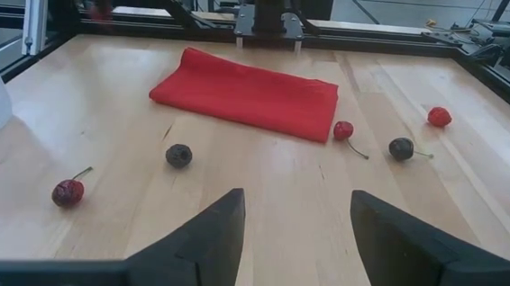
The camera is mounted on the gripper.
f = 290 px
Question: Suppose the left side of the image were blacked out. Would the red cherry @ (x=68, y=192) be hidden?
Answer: yes

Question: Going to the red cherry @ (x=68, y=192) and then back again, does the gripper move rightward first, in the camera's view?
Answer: no

